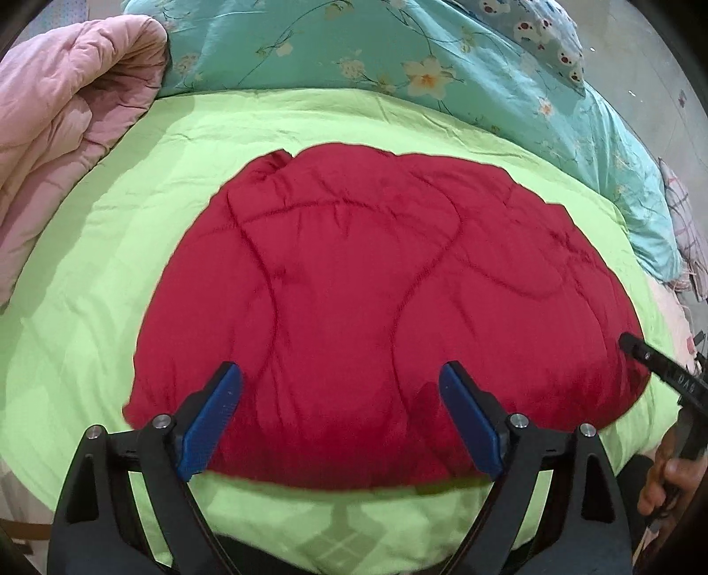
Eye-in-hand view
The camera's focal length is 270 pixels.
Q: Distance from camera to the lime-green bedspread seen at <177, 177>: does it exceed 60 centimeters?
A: no
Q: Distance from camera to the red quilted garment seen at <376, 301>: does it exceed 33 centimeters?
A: no
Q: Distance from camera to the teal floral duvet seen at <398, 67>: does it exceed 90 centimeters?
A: no
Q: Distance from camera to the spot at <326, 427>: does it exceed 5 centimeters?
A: yes
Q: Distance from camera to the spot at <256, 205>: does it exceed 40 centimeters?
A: no
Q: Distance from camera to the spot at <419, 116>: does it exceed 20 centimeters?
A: yes
